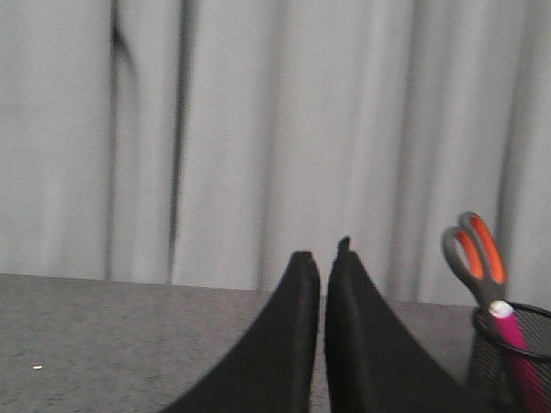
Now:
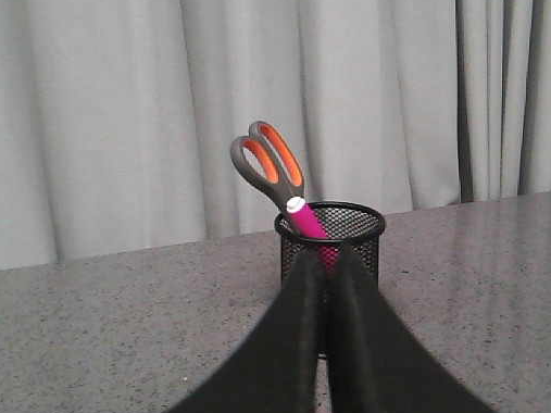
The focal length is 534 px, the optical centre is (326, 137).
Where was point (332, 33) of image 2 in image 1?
[546, 119]
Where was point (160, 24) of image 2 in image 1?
[384, 95]
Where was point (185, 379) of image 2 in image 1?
out of view
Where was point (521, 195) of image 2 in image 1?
out of view
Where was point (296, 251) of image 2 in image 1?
[490, 352]
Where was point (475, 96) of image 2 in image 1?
out of view
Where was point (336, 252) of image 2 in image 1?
[535, 368]
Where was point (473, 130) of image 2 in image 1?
out of view
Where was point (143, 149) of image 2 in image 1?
[348, 203]
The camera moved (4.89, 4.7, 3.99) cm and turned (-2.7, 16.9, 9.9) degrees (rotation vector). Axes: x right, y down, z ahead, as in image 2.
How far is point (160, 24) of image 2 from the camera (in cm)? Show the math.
Same point in image 1: (384, 95)
Lens distortion: small
With the camera's turn undone = (384, 95) rotated by (2.7, -16.9, -9.9) degrees = (215, 73)
Disparity in x = 215 - 160 = 55 px
Pixels from centre = 215 - 326 = -111 px
Depth = (focal length * move right - pixels from centre * move ahead) / disparity = (534 * 4.89 - (-111) * 3.99) / 55 = (2611.26 - (-442.89)) / 55 = 3054.15 / 55 = 55.5 cm
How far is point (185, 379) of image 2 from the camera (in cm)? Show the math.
Same point in image 1: out of view, so can't triangulate
Estimated depth ~ 39.6 cm
